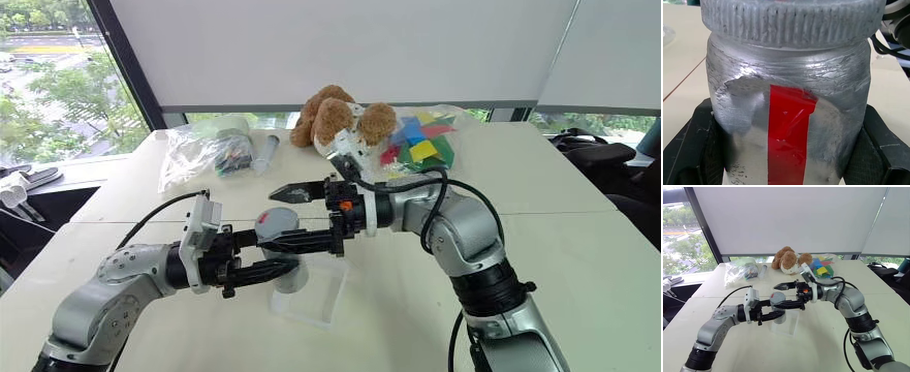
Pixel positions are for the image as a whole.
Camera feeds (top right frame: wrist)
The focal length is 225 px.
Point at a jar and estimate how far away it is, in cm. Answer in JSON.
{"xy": [789, 133], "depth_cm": 6.0}
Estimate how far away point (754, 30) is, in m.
0.052
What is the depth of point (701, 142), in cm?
6.5
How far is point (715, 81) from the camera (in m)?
0.065
